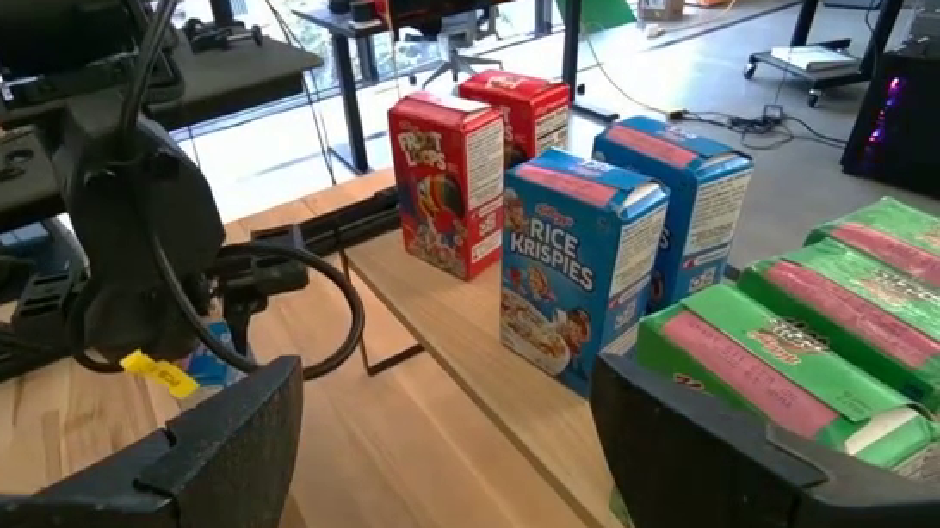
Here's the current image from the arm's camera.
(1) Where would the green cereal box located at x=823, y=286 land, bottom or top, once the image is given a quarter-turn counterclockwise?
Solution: Top
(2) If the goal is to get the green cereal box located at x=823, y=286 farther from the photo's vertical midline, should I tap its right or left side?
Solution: Left
